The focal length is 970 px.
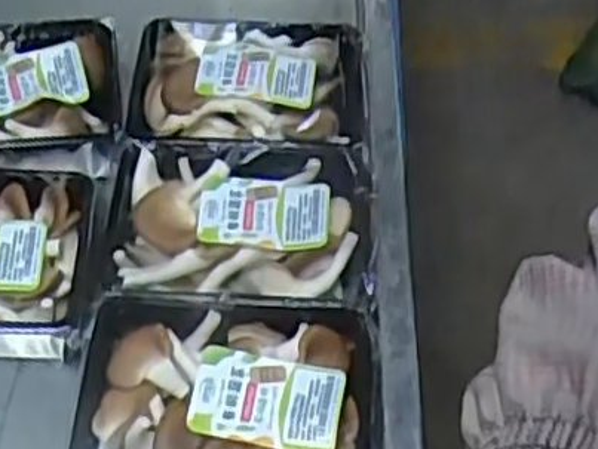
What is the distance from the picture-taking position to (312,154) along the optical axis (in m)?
0.65

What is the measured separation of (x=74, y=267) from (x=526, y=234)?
1.06 m

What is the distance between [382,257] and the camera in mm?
612

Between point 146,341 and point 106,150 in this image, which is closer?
point 146,341

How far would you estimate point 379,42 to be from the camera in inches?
28.59

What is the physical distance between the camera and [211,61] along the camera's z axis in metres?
0.69

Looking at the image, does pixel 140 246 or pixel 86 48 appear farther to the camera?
pixel 86 48

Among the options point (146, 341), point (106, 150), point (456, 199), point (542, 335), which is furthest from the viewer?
point (456, 199)

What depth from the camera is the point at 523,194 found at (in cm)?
159.6

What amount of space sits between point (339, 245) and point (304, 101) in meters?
0.13

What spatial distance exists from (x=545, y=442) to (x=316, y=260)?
0.30 m

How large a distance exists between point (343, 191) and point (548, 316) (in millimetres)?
284

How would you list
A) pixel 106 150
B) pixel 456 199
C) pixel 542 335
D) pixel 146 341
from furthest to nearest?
pixel 456 199, pixel 106 150, pixel 146 341, pixel 542 335

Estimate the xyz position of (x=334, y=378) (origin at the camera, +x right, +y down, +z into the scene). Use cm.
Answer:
(1.9, 8.5, 53.2)

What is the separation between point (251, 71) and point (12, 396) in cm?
27.6

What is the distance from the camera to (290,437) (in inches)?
20.47

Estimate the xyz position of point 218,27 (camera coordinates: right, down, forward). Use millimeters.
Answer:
(-59, -146, 711)

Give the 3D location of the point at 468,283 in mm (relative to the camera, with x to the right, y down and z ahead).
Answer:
(250, 88, 1445)

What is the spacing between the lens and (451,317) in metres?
1.40

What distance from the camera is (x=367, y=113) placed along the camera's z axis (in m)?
0.70

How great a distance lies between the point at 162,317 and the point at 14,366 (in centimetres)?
10.6

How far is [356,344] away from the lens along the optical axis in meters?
0.57
